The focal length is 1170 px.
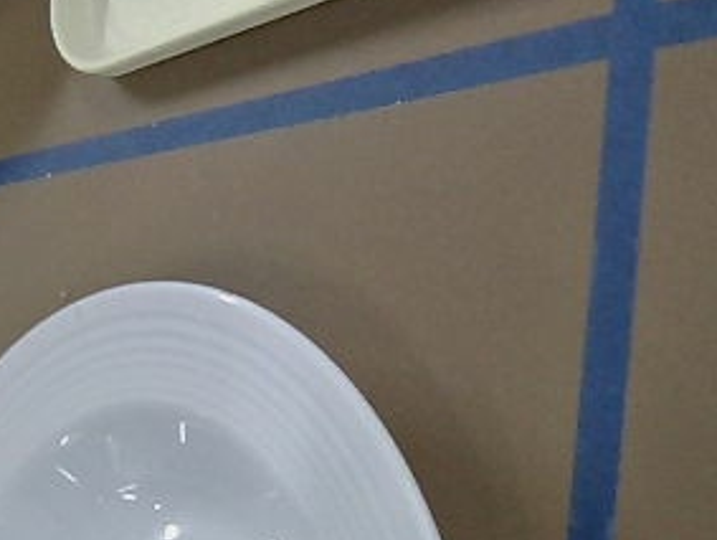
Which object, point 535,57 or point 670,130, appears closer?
point 670,130

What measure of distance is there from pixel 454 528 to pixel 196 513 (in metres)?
0.07

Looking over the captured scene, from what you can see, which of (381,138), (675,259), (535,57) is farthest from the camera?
(381,138)

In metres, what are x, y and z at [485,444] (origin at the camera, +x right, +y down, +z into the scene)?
(0.027, 0.038, 0.254)

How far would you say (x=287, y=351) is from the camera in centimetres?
24.8

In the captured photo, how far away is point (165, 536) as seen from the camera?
0.982 feet

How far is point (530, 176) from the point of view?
0.26 metres

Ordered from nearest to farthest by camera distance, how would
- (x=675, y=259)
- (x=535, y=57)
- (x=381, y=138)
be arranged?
(x=675, y=259) < (x=535, y=57) < (x=381, y=138)

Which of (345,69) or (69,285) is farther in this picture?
(69,285)

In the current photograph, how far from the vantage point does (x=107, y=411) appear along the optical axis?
0.961 ft

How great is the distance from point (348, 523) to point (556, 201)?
3.24 inches

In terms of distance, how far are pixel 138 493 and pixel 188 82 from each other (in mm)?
125

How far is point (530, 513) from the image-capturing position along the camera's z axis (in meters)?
0.24

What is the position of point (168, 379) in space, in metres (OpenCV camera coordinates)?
(-0.046, 0.026, 0.277)

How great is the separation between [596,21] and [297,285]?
0.10m

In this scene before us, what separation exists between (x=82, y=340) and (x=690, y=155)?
0.15 m

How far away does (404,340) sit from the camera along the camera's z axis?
275mm

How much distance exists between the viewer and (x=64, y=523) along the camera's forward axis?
312mm

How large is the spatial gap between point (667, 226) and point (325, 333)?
0.294 feet

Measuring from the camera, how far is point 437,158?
0.28 m

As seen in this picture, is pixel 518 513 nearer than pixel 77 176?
Yes

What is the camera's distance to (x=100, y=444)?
0.30 m

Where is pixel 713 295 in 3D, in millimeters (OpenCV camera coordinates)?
(66, 5, 229)
